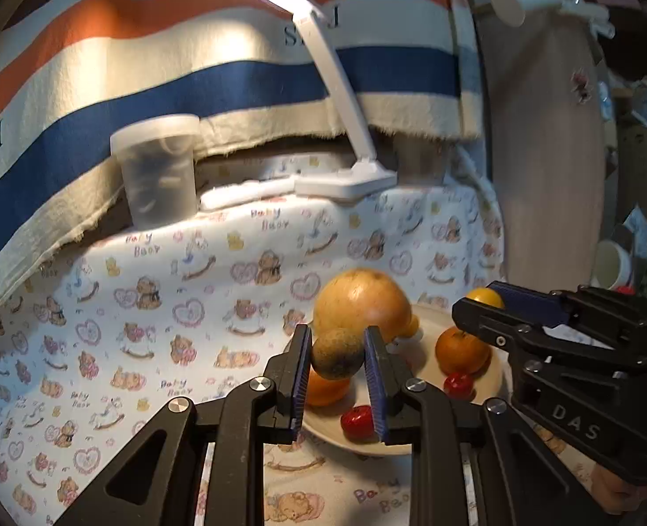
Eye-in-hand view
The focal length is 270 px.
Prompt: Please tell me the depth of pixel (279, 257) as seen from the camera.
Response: 276 mm

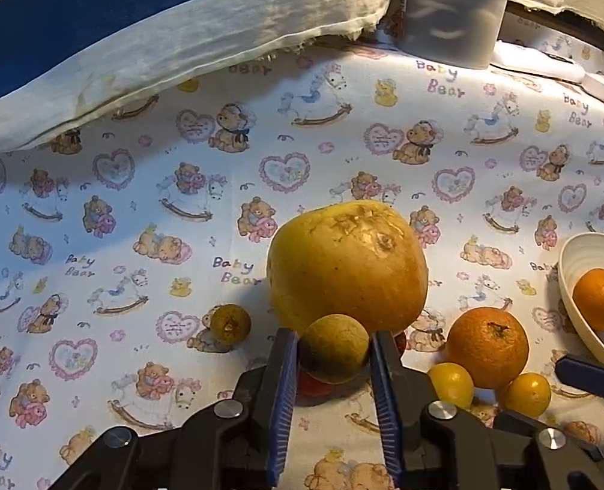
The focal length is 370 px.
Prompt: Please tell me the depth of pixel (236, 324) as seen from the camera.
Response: 201 mm

